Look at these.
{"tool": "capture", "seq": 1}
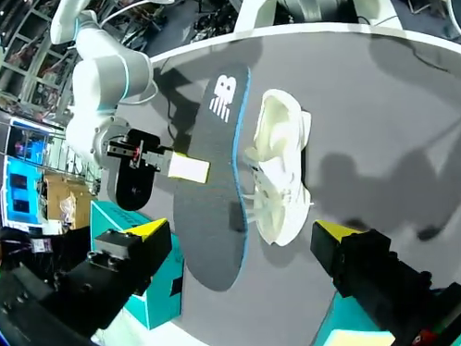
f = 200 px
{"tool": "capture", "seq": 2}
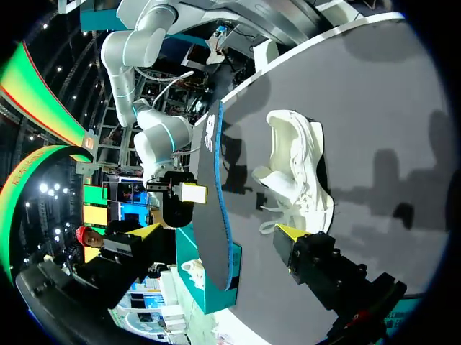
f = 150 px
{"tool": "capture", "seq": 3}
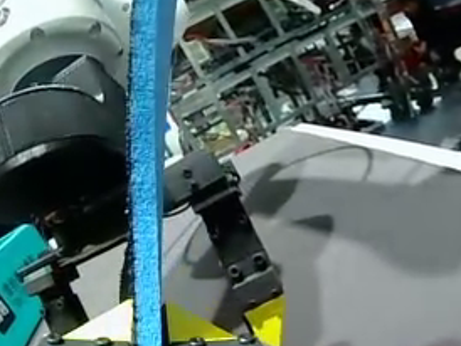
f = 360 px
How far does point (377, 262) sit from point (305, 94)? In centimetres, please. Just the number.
232.2
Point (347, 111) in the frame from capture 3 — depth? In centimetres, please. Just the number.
267.4
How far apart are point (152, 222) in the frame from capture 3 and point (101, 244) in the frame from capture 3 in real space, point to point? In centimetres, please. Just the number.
11.3
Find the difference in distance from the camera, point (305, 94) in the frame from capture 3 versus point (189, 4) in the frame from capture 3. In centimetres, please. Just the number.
40.8
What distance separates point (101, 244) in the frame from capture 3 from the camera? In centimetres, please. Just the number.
17.6
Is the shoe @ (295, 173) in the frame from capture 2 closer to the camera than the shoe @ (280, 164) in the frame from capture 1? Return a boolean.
True
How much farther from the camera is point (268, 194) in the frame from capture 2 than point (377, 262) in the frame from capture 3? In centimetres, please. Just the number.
11.8
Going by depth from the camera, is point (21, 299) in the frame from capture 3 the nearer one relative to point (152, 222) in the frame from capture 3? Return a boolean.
False
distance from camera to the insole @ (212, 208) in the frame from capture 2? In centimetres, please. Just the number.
17.5
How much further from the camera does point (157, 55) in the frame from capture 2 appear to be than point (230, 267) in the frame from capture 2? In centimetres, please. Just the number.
18.4
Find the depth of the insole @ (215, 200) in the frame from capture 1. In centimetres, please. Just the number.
19.5
